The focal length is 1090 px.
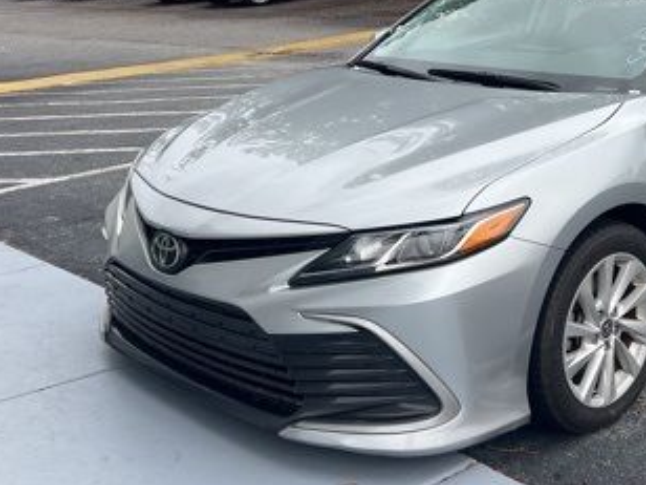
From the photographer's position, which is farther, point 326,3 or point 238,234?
point 326,3

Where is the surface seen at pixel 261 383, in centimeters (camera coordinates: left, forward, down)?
(18, 337, 42)

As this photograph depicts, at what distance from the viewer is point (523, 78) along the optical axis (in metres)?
3.96

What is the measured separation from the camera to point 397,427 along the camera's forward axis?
10.4 feet

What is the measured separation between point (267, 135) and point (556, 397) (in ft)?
4.43

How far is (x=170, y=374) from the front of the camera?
145 inches

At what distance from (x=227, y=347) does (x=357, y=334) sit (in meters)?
0.47

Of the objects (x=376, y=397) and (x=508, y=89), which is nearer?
(x=376, y=397)

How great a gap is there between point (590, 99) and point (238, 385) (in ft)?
4.95

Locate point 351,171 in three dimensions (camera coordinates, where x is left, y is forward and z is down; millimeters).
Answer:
(-88, 3393, -221)

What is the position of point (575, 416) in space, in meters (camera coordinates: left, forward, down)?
(-0.79, 3.42, 0.55)

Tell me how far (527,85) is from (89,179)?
4.19 meters

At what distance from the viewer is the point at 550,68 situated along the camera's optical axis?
4.00m

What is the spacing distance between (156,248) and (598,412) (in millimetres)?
1515

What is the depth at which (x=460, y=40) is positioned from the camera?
449 cm

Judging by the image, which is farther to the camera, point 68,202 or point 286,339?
point 68,202

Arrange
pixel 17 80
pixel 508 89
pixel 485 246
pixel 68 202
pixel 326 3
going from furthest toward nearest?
pixel 326 3
pixel 17 80
pixel 68 202
pixel 508 89
pixel 485 246

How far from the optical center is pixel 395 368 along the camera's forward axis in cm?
313

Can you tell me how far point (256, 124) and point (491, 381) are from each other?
1.38 meters

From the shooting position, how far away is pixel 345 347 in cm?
315

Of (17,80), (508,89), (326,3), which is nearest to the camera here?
(508,89)

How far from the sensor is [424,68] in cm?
435

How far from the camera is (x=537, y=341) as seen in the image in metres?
3.28
